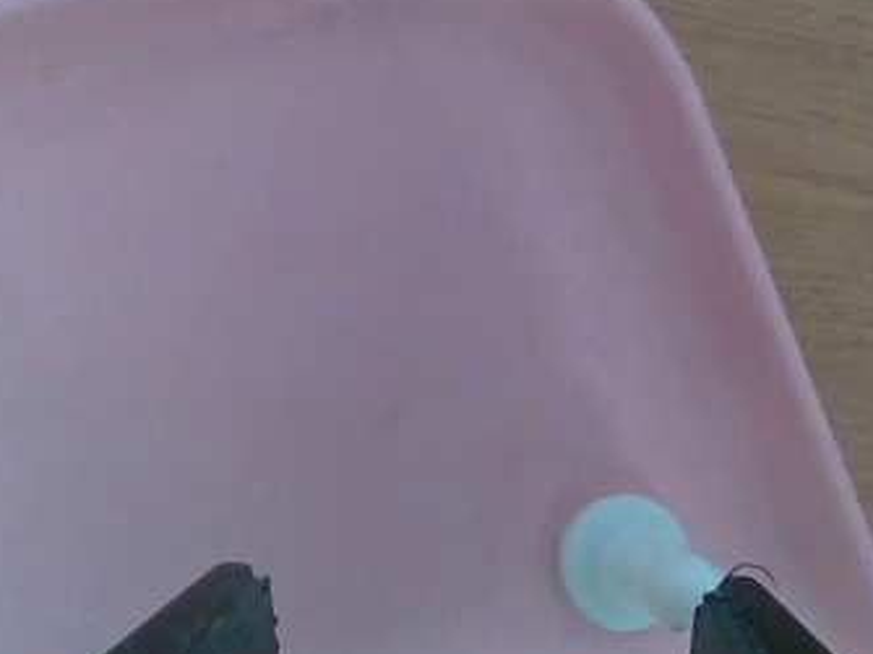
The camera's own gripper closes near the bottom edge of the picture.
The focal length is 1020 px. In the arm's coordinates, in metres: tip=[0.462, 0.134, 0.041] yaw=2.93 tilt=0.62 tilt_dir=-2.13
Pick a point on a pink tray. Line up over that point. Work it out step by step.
Pink tray: at (306, 241)
Where the gripper would land: (443, 586)
Offset right in the image ≈ -0.018 m
Offset up in the image ≈ 0.040 m
Image right, in the arm's axes = (cos(yaw), sin(yaw)) = (cos(2.93), sin(2.93)) = (-0.978, 0.210)
Image up, in the arm's axes = (-sin(yaw), cos(yaw)) = (-0.210, -0.978)
Move = offset right × image right + offset up × image up = -0.018 × (-0.978, 0.210) + 0.040 × (-0.210, -0.978) = (0.009, -0.043) m
Goal = tip + move = (0.462, 0.134) + (0.009, -0.043) = (0.471, 0.091) m
Distance to move = √(0.009² + (-0.043)²) = 0.044 m
Already lined up (within 0.02 m)? 0.044 ≥ 0.02, so no
